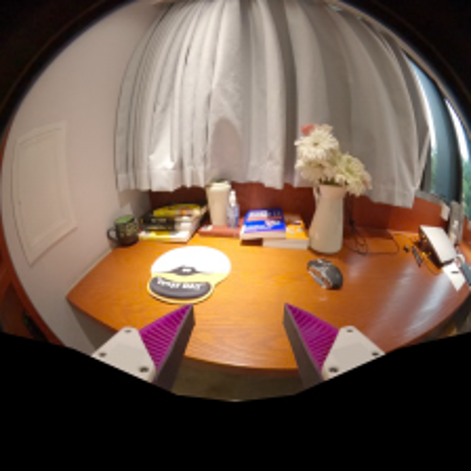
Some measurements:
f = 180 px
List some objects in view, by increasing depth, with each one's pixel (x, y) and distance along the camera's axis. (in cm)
computer mouse: [326, 274]; 41.1 cm
mouse pad: [181, 274]; 47.3 cm
white flower vase: [326, 223]; 51.9 cm
dark mug: [125, 232]; 58.5 cm
black cable: [360, 240]; 61.3 cm
book: [295, 228]; 62.7 cm
clear plastic bottle: [232, 207]; 63.1 cm
book: [270, 221]; 63.5 cm
book: [207, 230]; 67.5 cm
book: [173, 209]; 69.5 cm

